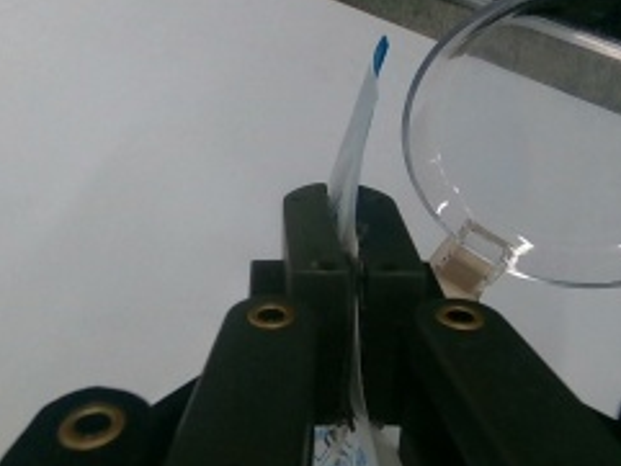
Can you tell how far the spot at (307, 166) is from the camera (centimeters)? No need to be exact. Say it as you would aloud.
thirty centimetres
Less than 7 centimetres between the lens and the spot at (550, 269)? Answer yes or no.
no
Which lies at a shorter distance from the camera: the spot at (109, 86) or the spot at (168, 348)?
the spot at (168, 348)
Need the closer of the spot at (65, 104) and the spot at (354, 287) to the camera.
the spot at (354, 287)
Please tell me the depth of the spot at (483, 423) as seen from the camera. Measure in centimeters. No need to be exact. Say it as you would aloud.
six centimetres
What distance is there between the spot at (483, 423) and the spot at (109, 86) (centimeters)? No need to be exact. Say it as you would aloud.
thirty centimetres
